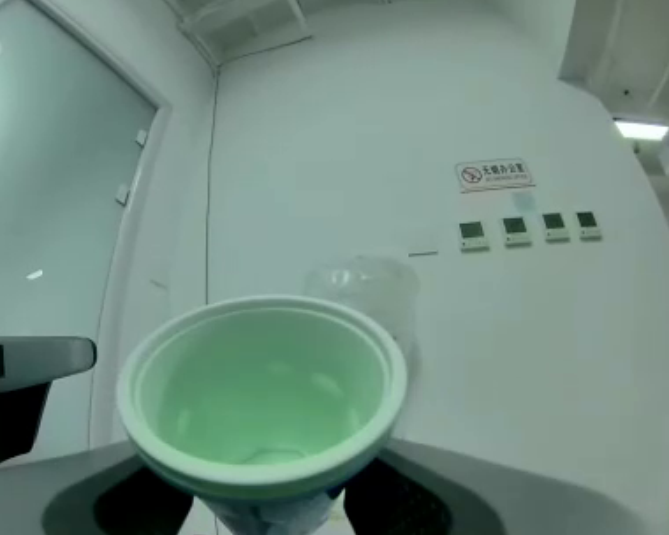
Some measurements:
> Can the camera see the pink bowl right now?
No.
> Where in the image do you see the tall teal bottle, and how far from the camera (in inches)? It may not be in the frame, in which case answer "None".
None
> Find the cup. Give the pixel, then the depth in inches. It may not be in the frame, in which case answer "None".
(264, 389), 3.6in
